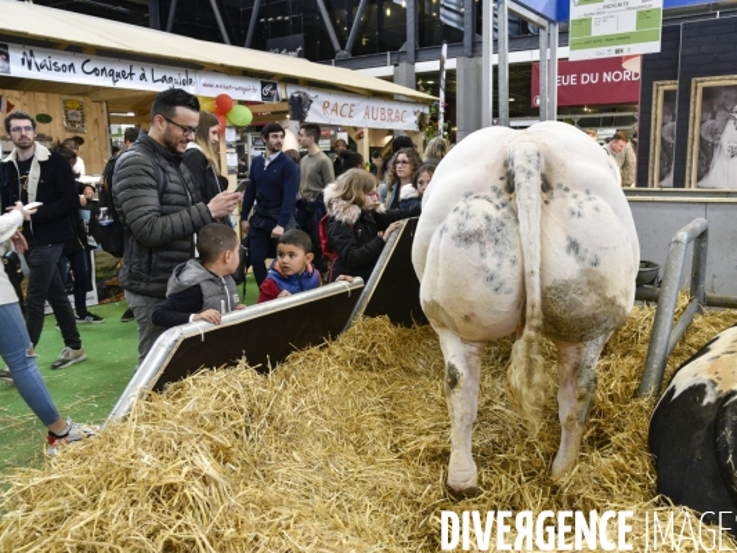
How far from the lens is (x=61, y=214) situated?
4.31 metres

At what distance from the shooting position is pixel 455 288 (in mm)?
1797

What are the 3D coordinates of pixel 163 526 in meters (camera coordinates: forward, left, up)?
(1.51, 0.51, -0.62)

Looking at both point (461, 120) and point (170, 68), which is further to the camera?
point (461, 120)

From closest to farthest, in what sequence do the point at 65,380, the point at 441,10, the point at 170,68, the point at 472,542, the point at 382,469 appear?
the point at 472,542, the point at 382,469, the point at 65,380, the point at 170,68, the point at 441,10

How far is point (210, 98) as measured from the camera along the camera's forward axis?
7202 millimetres

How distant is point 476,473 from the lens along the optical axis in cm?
200

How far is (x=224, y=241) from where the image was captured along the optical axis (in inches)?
107

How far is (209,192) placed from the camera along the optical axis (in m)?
3.59

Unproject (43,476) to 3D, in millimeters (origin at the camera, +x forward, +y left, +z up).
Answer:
(1660, 884, -544)

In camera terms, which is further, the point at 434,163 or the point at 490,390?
the point at 434,163

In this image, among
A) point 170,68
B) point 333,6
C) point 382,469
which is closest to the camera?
point 382,469

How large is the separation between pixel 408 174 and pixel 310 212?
1.75 meters

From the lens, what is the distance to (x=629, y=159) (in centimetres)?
884

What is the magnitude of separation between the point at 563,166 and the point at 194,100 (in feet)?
5.92

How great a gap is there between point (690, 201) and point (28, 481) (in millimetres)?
3708

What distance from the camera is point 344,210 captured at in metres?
3.60

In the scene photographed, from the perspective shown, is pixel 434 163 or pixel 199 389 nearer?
pixel 199 389

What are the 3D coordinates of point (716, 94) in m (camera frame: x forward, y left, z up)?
(6.45, -3.81, 1.99)

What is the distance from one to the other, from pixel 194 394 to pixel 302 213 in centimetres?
413

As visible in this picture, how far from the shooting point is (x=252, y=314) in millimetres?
2460

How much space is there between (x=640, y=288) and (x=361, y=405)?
1.76 m

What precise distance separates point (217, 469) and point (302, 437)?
0.53 metres
